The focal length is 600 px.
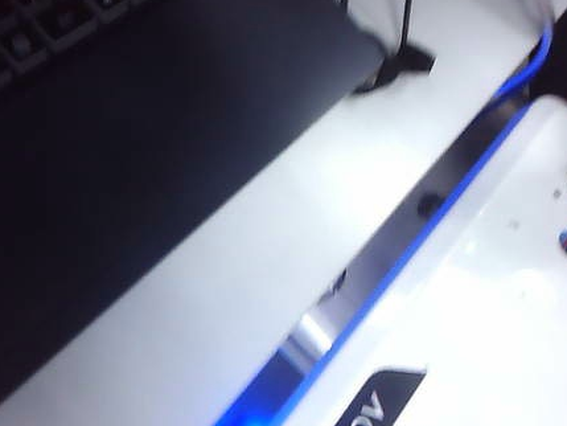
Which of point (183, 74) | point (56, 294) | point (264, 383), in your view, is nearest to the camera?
point (56, 294)

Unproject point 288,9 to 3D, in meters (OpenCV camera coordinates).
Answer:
(0.003, -0.103, 0.304)

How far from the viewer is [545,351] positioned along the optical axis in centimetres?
40.0

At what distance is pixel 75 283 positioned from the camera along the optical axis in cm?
22.9

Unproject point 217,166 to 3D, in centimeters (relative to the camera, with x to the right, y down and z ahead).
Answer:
(-3.0, -2.1, 26.7)

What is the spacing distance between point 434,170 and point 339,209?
0.292ft

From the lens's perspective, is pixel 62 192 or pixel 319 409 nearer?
pixel 62 192

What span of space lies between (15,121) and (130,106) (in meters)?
0.05

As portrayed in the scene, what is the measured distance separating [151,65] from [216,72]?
0.100 feet

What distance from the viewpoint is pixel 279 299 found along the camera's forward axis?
1.125 ft

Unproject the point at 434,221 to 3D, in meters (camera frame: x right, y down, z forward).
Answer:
(0.102, 0.006, 0.411)

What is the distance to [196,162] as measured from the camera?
10.37 inches

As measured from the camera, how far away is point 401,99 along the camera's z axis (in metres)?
0.42

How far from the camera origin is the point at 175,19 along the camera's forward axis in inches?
10.88

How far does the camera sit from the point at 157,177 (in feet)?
0.83

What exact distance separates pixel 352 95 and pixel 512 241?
0.487ft

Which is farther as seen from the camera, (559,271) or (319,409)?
(559,271)

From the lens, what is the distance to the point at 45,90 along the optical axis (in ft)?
0.80

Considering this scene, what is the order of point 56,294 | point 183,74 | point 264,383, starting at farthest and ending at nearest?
point 264,383, point 183,74, point 56,294

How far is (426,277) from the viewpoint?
38.8cm

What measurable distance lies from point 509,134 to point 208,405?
0.30 m

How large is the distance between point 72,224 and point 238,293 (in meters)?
0.12
